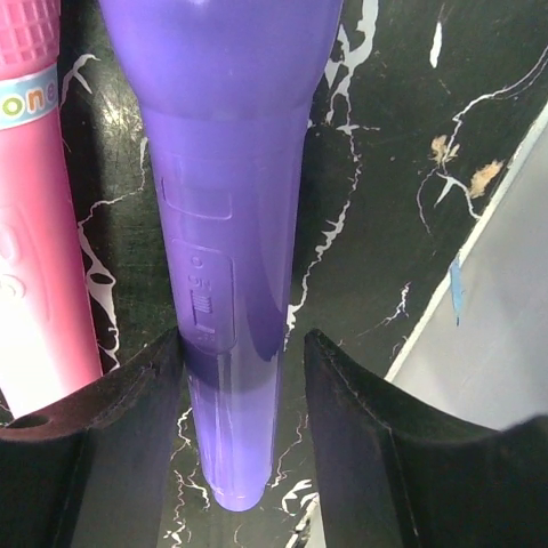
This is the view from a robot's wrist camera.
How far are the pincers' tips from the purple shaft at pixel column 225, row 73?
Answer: Around 9cm to the purple shaft at pixel column 225, row 73.
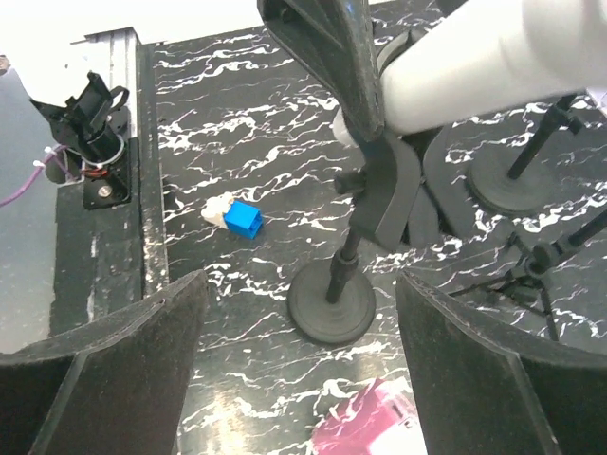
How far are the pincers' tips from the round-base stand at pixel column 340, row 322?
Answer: Around 32cm to the round-base stand at pixel column 340, row 322.
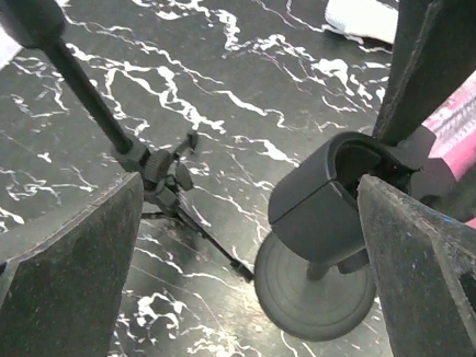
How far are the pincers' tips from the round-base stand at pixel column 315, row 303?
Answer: Around 27cm to the round-base stand at pixel column 315, row 303.
